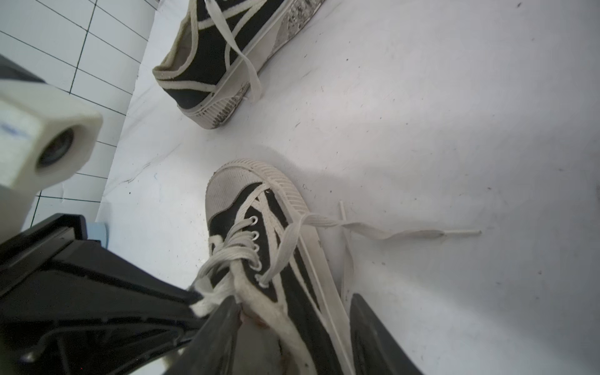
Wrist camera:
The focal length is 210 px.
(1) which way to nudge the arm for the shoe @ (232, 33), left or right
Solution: left
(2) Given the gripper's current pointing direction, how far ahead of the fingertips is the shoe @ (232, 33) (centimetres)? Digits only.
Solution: 18
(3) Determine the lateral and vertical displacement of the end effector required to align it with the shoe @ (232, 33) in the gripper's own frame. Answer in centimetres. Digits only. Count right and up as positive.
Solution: -6, 12
